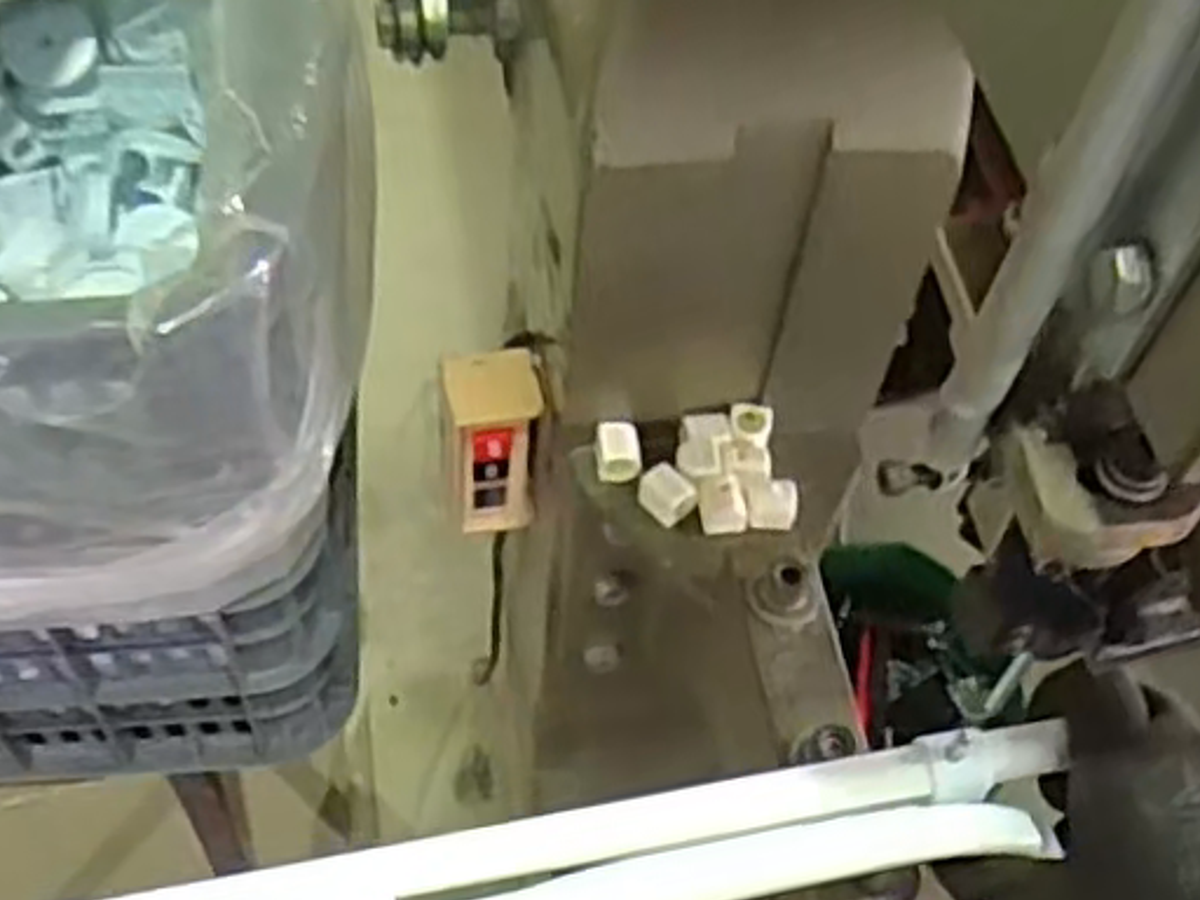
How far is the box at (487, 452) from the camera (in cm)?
73.2
